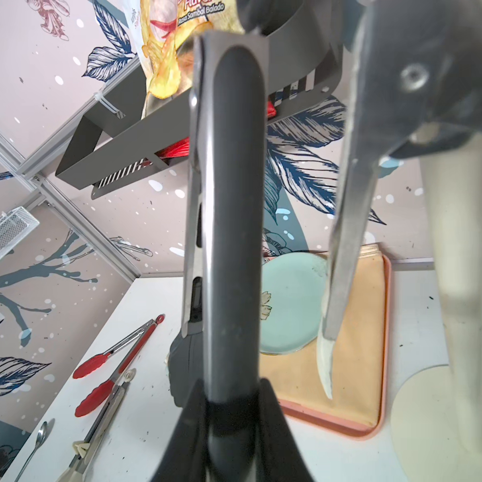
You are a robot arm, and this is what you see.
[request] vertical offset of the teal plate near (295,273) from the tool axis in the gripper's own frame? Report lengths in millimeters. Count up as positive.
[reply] -199
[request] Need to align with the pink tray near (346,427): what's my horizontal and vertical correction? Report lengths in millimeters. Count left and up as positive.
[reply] -140, -247
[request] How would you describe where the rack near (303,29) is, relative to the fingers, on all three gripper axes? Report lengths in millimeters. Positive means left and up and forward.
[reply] -45, 121, 142
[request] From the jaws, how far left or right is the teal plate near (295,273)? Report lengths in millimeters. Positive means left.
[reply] -125
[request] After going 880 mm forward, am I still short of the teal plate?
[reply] No.
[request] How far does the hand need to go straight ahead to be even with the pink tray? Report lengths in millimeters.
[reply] 134
